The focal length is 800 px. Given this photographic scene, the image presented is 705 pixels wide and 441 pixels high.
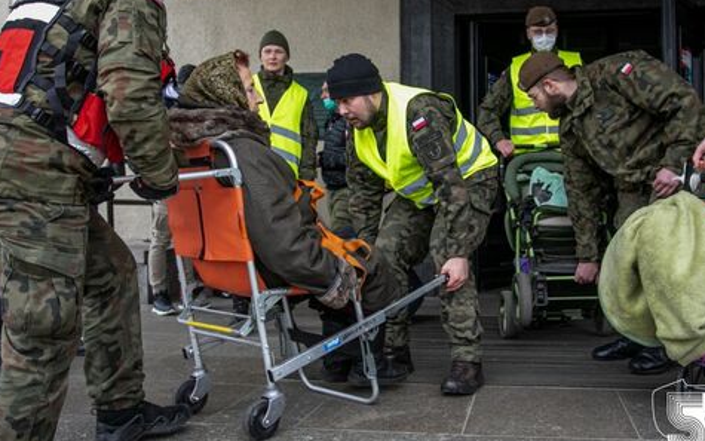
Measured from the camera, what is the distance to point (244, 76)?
3.70 m

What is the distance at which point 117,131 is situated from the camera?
8.84ft

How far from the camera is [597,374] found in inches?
163

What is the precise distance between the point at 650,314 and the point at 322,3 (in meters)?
5.02

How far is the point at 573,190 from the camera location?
457 cm

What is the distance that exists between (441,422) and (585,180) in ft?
6.05

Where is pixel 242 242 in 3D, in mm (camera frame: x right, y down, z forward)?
(-429, 86, 3160)

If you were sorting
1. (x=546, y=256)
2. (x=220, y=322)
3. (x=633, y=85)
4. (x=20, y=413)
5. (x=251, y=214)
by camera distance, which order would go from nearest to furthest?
1. (x=20, y=413)
2. (x=251, y=214)
3. (x=633, y=85)
4. (x=546, y=256)
5. (x=220, y=322)

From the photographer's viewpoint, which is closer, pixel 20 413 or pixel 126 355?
pixel 20 413

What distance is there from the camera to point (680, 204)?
9.00ft

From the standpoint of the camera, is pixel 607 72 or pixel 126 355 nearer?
pixel 126 355

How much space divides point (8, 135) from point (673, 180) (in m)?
2.82

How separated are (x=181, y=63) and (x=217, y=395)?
14.0ft

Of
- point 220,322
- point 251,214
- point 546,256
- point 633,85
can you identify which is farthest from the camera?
point 220,322

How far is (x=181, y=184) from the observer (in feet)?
11.0

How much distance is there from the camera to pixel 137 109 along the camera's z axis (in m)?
2.65

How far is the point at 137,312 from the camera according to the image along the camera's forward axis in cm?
329

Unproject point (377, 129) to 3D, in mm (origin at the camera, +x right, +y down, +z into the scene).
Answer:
(128, -459, 4024)

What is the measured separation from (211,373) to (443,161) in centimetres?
176

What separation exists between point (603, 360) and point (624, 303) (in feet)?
6.01

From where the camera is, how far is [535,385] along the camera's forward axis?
12.9 feet

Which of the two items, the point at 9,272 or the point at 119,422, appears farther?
the point at 119,422

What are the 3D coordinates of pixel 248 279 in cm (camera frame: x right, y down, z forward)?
(-43, 24, 334)
